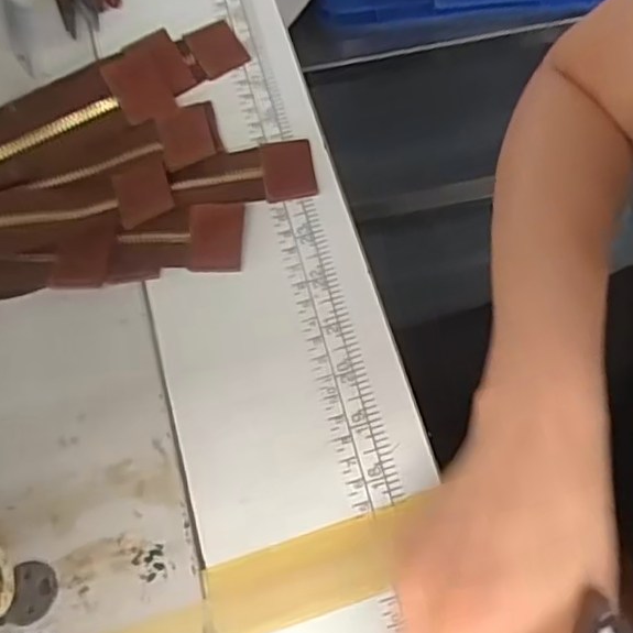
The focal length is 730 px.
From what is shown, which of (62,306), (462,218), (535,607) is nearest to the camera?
(535,607)

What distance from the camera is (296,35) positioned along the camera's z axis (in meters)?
0.743

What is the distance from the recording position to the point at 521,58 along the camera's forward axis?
2.500 ft

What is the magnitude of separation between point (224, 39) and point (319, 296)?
166mm

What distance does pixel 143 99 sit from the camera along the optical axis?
0.395m

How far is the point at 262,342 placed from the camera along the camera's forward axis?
13.69 inches

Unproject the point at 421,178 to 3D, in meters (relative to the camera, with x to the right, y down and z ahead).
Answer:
(0.173, -0.228, 1.183)

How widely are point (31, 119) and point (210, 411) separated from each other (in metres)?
0.177

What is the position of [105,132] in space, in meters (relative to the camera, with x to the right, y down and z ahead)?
(-0.111, -0.098, 0.395)

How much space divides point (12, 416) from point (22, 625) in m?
0.090

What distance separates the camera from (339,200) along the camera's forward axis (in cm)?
37.2

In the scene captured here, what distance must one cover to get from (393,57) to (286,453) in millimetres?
527

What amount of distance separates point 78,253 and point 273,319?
103 millimetres

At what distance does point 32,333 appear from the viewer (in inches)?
14.37

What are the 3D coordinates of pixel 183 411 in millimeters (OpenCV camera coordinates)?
(-60, 42, 341)

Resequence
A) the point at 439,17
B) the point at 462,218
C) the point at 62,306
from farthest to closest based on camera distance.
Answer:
1. the point at 462,218
2. the point at 439,17
3. the point at 62,306

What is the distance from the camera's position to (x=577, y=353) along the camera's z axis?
0.260 meters

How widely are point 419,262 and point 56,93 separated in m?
0.762

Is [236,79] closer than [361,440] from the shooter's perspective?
No

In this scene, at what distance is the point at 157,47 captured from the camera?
398 mm

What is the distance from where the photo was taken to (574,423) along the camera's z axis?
0.247 m

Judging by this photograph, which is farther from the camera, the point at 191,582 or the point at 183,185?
the point at 183,185

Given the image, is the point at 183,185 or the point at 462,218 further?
the point at 462,218
